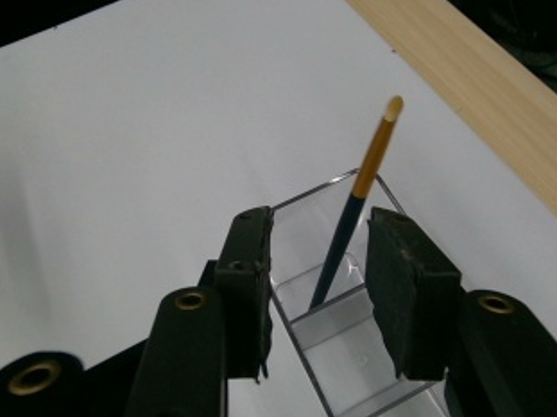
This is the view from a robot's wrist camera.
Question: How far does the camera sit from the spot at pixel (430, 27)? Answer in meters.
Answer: Looks like 0.37 m.

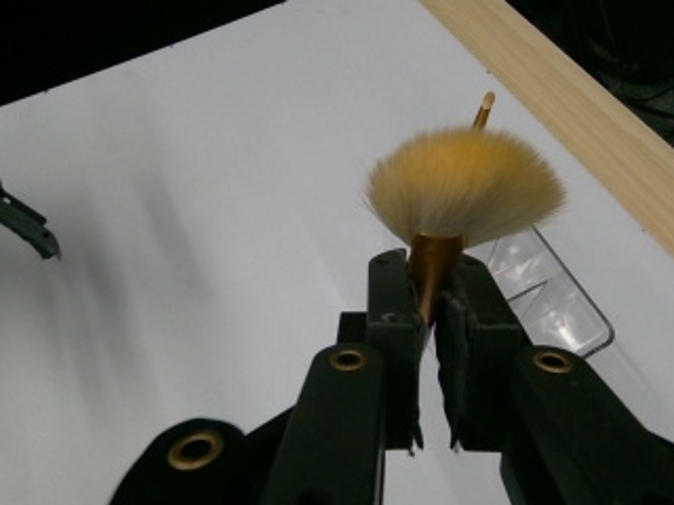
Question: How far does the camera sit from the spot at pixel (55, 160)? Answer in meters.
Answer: Looks like 0.42 m.

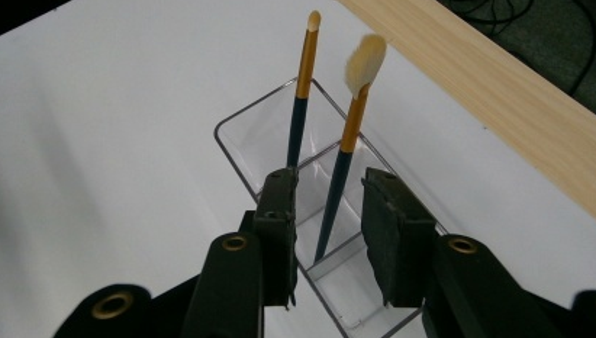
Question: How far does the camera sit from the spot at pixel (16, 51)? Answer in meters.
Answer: Looks like 0.34 m.

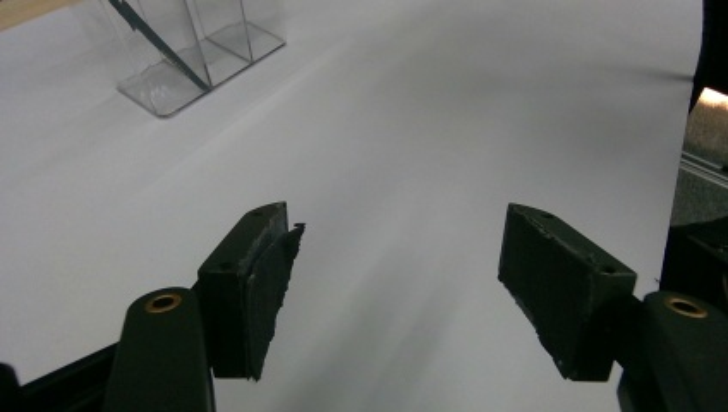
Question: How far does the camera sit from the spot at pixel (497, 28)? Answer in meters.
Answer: Looks like 0.35 m.

